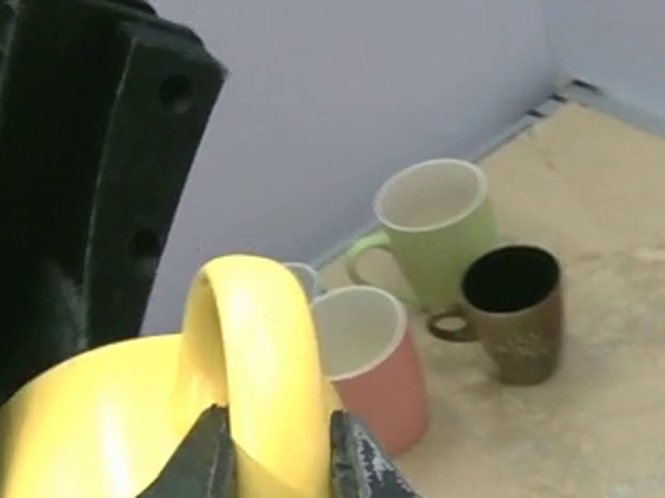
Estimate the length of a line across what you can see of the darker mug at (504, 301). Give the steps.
Physical size ≈ 8.1 cm
Edges: (463, 273), (563, 342)
Size in pixels = √((563 - 463)² + (342 - 273)²) = 121 px
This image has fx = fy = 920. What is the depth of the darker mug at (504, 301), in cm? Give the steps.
Depth = focal length · physical size / size in pixels = 920 · 8.1 / 121 = 61.6 cm
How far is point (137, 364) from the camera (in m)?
0.168
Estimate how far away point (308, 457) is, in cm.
11.9
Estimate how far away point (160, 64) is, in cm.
17.9
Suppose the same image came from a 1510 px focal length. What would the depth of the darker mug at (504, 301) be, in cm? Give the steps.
Depth = focal length · physical size / size in pixels = 1510 · 8.1 / 121 = 101.1 cm
